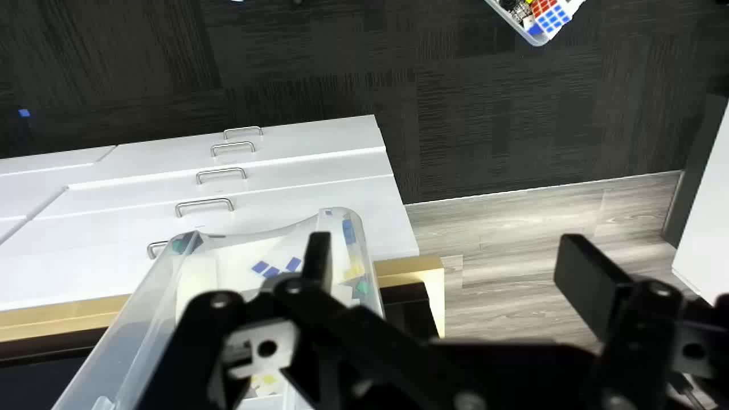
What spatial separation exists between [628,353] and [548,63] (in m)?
1.47

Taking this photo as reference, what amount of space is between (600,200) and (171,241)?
1668mm

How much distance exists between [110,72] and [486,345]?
1.46 metres

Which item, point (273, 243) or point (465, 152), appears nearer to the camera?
point (273, 243)

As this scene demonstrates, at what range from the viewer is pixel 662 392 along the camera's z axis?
7.2 cm

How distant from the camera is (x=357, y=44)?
126.9 centimetres

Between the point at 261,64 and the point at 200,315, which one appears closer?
the point at 200,315

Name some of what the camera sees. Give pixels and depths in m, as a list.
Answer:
- bin (136,336): 0.345 m

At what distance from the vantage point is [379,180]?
2.864ft

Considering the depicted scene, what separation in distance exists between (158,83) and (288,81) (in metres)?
0.39

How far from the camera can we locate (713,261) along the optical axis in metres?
1.55

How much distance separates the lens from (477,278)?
180.1 centimetres

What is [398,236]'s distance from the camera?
2.247ft

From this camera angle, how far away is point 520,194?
1612 millimetres

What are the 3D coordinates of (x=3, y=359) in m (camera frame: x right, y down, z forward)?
(-0.504, 0.212, 0.580)

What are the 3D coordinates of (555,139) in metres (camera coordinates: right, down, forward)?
(0.678, -0.240, 1.503)

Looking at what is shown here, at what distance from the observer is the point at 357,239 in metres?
0.44

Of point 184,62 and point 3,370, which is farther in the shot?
point 184,62
